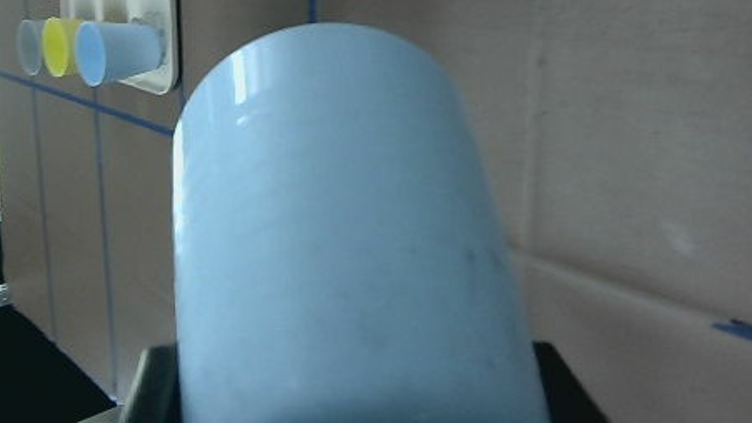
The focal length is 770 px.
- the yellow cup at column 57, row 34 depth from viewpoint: 98.0cm
